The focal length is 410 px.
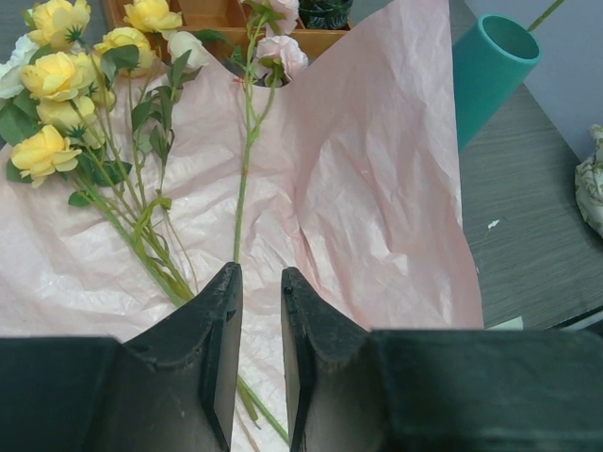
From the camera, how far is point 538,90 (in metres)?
0.811

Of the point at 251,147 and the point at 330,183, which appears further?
the point at 251,147

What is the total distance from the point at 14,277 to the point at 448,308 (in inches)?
15.35

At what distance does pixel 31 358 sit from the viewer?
1.21 inches

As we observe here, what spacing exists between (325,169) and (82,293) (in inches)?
10.59

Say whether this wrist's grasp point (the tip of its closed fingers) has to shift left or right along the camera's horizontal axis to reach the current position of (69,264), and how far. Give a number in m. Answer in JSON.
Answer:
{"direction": "left", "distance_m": 0.202}

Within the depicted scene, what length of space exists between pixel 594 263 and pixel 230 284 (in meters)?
0.692

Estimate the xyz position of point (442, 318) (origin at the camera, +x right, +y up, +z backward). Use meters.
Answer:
(0.131, -0.087, -0.392)

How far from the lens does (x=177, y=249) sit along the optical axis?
405 millimetres

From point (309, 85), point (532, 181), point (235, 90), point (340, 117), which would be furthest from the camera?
point (532, 181)

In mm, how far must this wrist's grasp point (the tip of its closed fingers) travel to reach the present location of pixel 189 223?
292

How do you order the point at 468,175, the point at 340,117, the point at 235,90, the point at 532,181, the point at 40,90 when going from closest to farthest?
the point at 40,90 → the point at 340,117 → the point at 235,90 → the point at 468,175 → the point at 532,181

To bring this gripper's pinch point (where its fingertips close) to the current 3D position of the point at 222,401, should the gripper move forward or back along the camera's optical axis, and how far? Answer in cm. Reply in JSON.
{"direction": "back", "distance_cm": 6.1}

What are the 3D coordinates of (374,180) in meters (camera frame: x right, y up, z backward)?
(0.068, 0.043, -0.392)

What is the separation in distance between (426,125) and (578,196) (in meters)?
0.486

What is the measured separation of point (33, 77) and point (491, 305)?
56.1cm

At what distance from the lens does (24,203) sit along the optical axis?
1.194 ft

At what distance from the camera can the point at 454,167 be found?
337mm

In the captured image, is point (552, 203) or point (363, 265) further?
point (552, 203)

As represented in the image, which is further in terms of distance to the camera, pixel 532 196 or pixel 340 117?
pixel 532 196

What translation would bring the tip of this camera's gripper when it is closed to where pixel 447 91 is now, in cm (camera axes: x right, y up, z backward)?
(13.0, 12.4, -18.2)

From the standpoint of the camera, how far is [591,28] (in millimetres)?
732

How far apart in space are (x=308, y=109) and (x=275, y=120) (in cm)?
6.2

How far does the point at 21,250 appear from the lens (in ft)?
1.125

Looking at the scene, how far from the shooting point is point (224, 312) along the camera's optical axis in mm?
98

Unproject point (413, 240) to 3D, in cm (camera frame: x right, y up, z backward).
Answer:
(10.3, -1.4, -39.0)

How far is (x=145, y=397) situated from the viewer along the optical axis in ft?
0.140
